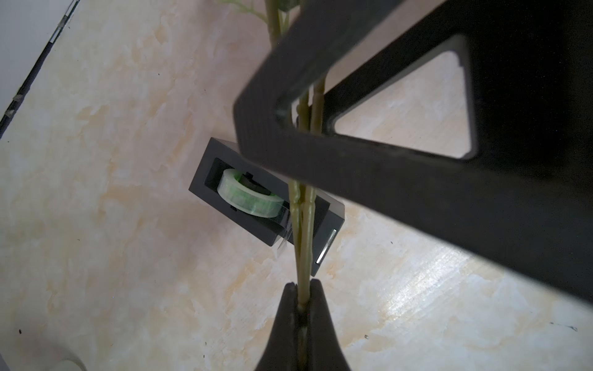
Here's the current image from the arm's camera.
- please estimate depth for the tape at 246,197
A. 2.9 inches
B. 9.6 inches
C. 17.4 inches
D. 5.3 inches
- D
- What's the depth of point 202,105 in this frame?
A. 5.3 inches
B. 8.5 inches
- B
- What's the distance to point 123,108 from the camera position?
A. 18.2 inches
B. 9.3 inches
- B
